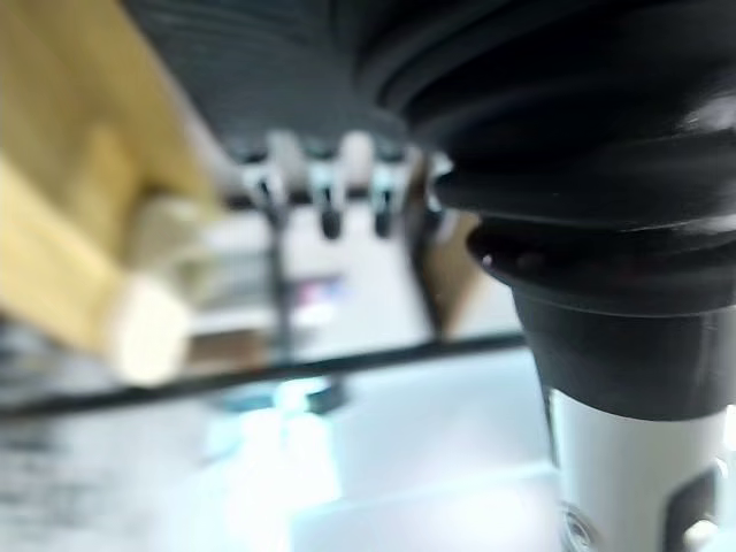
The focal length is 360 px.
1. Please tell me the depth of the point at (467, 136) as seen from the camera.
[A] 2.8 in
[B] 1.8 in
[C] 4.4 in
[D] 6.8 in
[A] 2.8 in
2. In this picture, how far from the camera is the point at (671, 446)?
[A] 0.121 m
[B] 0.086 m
[B] 0.086 m
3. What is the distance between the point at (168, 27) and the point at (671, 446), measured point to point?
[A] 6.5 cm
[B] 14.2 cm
[B] 14.2 cm
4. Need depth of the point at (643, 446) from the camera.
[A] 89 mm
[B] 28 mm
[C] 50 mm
[A] 89 mm
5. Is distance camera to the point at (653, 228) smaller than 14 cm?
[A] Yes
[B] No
[A] Yes
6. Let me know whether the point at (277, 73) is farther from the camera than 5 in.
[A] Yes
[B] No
[B] No
